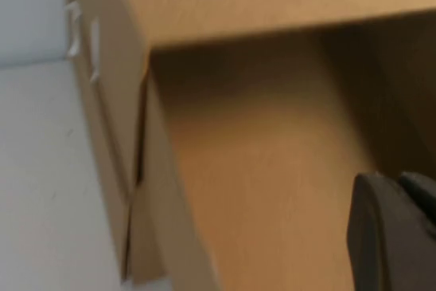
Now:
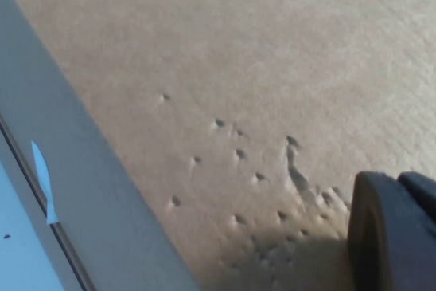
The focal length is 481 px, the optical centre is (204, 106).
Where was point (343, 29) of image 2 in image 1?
out of view
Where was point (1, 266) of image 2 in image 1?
[68, 146]
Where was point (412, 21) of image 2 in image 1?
out of view
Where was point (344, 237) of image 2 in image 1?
moved
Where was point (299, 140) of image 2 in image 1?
out of view
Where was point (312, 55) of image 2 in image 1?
out of view
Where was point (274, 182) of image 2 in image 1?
out of view
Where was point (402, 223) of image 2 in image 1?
on the gripper
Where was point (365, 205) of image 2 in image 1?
on the gripper
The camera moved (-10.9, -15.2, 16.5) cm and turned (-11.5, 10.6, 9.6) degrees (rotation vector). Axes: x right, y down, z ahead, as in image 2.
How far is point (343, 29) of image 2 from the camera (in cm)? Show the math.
Match in image 1: out of view, so can't triangulate
Depth by eye ≈ 16.0 cm
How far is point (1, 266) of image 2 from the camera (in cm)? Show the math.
Match in image 1: (68, 146)
Lens distortion: small
With the camera's turn undone = (68, 146) rotated by (11.5, -10.6, -9.6) degrees = (-33, 80)
Parallax in y = 80 - 266 = -186 px
Pixels from centre = 80 - 106 = -26 px
Depth = (focal length · move down - pixels from centre · move ahead) / parallax = (481 · (-15.2) - (-26) · 16.5) / (-186) = (-7311.2 - (-429)) / (-186) = -6882.2 / (-186) = 37.0 cm
